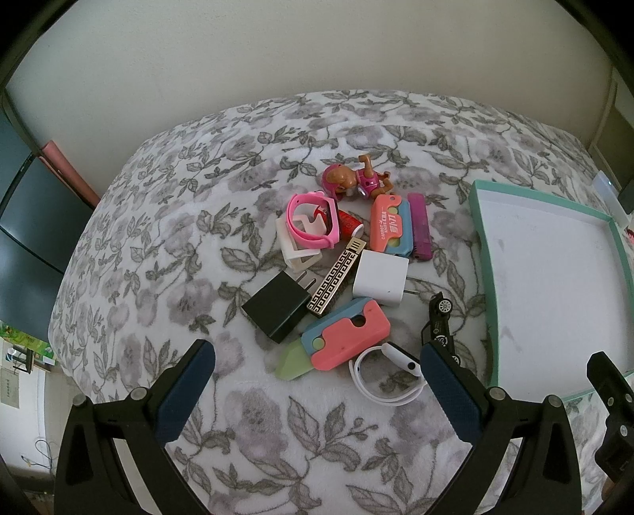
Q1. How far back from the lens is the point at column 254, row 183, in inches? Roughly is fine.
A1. 12 inches

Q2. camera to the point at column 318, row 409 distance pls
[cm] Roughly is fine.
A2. 18 centimeters

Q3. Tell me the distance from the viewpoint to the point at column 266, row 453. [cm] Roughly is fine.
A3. 17 centimeters

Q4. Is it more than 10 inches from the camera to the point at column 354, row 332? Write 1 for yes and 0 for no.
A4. 0

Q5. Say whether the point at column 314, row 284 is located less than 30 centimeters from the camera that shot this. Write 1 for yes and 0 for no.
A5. 1

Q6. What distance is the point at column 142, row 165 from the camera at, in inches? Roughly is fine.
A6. 19 inches

